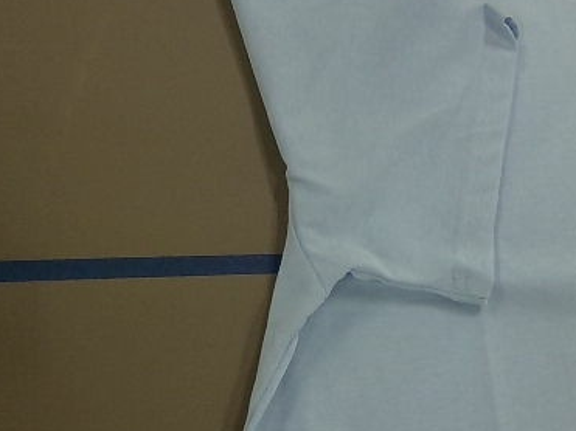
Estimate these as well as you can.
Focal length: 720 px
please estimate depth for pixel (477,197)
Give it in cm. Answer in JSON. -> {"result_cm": 39.3}
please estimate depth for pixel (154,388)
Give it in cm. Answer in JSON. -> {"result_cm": 32.8}
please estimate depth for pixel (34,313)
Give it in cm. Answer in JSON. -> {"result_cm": 32.5}
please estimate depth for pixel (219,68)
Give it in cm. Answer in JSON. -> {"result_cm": 38.5}
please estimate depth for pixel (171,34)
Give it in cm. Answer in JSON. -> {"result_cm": 38.4}
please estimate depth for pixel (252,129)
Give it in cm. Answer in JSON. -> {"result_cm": 37.9}
